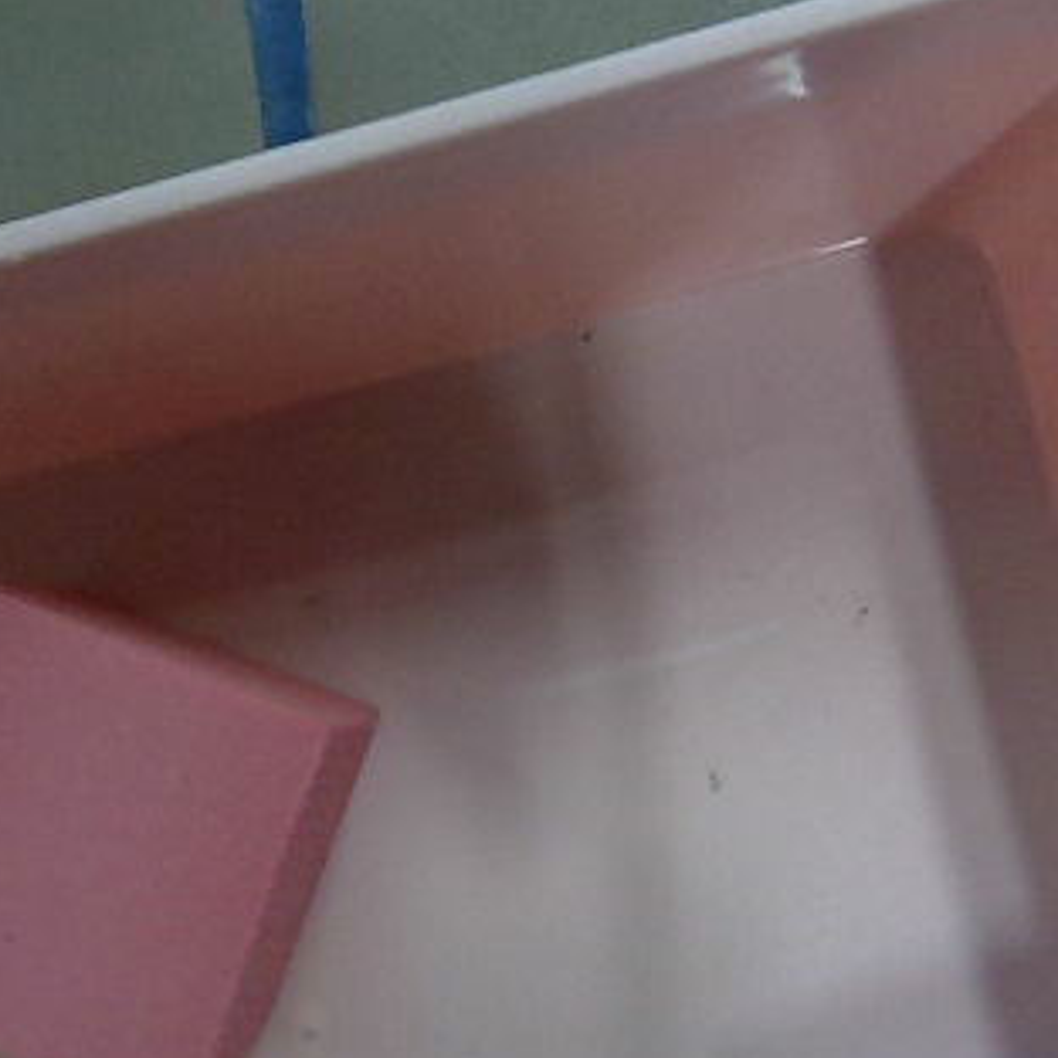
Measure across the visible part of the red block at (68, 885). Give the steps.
Physical span ≈ 6.4 cm
Edges: (7, 1054), (158, 637)
Apparent span = √((158 - 7)² + (1054 - 637)²) = 443 px
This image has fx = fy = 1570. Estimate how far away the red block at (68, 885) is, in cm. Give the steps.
Distance = focal length × physical span / apparent span = 1570 × 6.4 / 443 = 22.7 cm
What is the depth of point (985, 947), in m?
0.277
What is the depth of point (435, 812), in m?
0.283
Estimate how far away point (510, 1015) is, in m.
0.282
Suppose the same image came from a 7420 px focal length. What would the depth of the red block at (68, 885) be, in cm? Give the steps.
Distance = focal length × physical span / apparent span = 7420 × 6.4 / 443 = 107.2 cm
